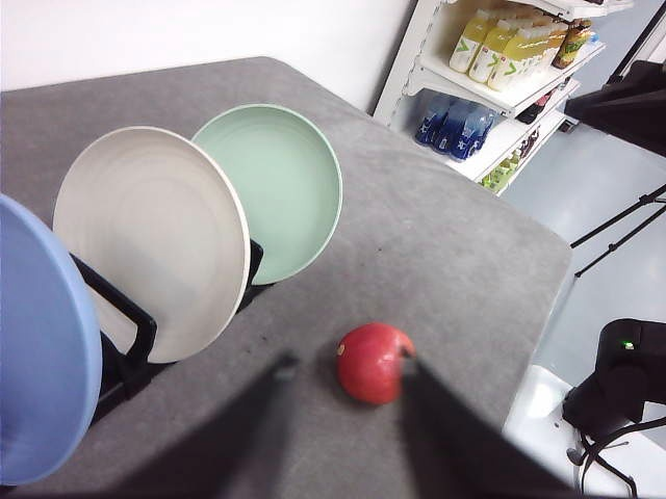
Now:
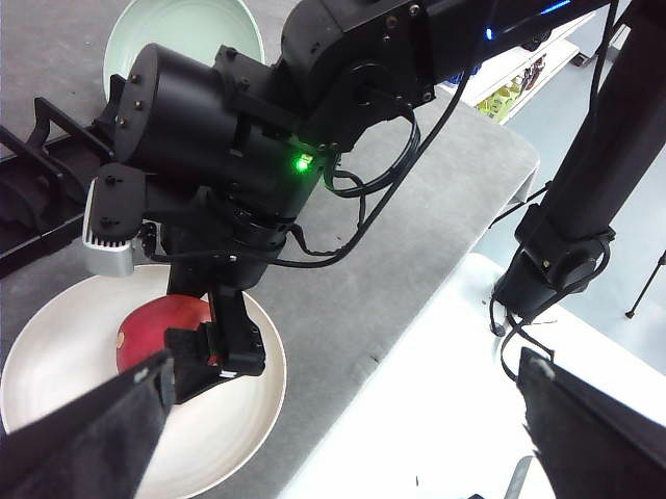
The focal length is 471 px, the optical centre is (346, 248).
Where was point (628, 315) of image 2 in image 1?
hidden
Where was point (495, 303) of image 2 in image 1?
[568, 425]
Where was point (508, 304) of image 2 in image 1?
[582, 427]
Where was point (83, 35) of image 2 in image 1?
hidden
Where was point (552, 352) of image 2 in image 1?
[632, 482]
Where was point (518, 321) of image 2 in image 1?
[592, 444]
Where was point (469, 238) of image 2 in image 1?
[529, 348]
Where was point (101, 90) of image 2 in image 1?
hidden
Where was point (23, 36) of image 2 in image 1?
[78, 145]
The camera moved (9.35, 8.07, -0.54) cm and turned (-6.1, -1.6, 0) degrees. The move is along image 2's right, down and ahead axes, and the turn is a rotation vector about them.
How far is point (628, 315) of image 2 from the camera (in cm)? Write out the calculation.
Match in image 1: hidden, so can't triangulate
Estimated depth ≈ 204.3 cm
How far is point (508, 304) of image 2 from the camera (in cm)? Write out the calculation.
Match in image 1: (582, 427)
Lens distortion: small
Corrected for the turn = (582, 427) rotated by (6.1, 1.6, 0) degrees = (590, 374)
Disparity in x = 590 − 508 = 82 px
Pixels from centre = 590 − 346 = 244 px
Depth = (focal length × move right − pixels from centre × move ahead) ÷ disparity = (471 × 9.35 − 244 × (-0.54)) ÷ 82 = (4403.85 − (-131.76)) ÷ 82 = 4535.61 ÷ 82 = 55.3 cm
